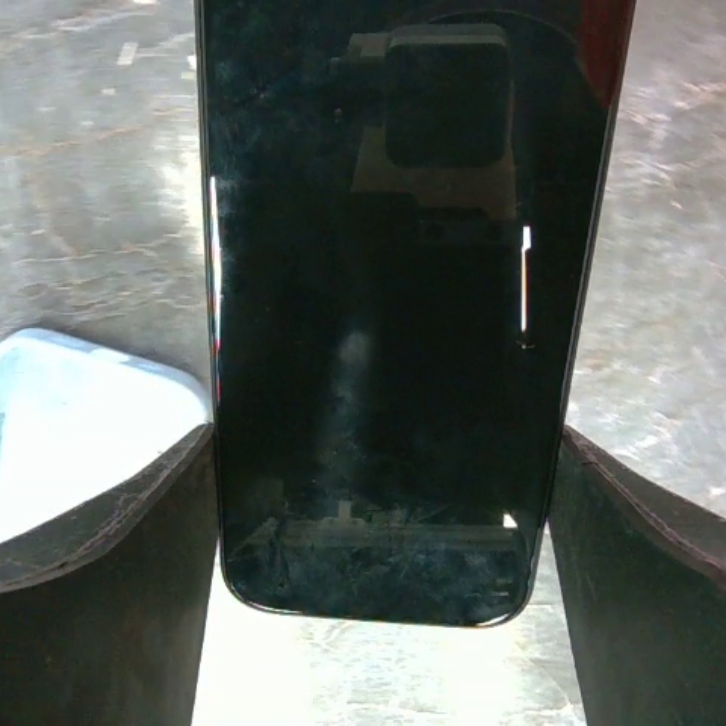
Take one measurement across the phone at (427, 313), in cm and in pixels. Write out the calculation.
True size ≈ 7.0 cm
Edge pixels: (212, 313), (578, 313)
Apparent size = 578 - 212 = 366 px
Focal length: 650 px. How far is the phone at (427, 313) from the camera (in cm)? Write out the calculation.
Depth = focal length · true size / apparent size = 650 · 7.0 / 366 = 12.4 cm
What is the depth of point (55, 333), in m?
0.23
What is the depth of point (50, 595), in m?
0.07
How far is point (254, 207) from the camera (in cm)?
11.9
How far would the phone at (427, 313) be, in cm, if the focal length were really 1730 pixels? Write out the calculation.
Depth = focal length · true size / apparent size = 1730 · 7.0 / 366 = 33.1 cm
